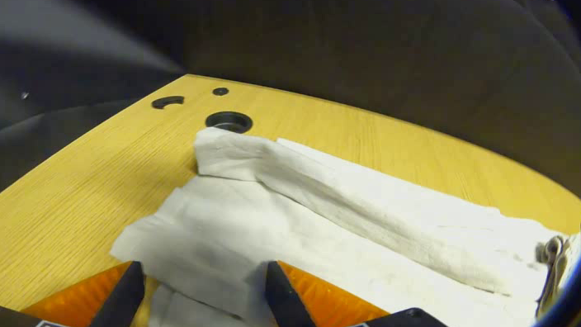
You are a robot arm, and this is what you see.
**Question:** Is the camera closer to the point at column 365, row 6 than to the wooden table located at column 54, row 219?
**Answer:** No

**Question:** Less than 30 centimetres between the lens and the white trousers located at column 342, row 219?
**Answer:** Yes

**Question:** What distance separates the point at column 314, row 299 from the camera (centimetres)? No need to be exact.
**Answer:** 11 centimetres

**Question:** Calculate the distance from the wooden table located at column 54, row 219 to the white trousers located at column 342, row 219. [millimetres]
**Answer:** 218 millimetres

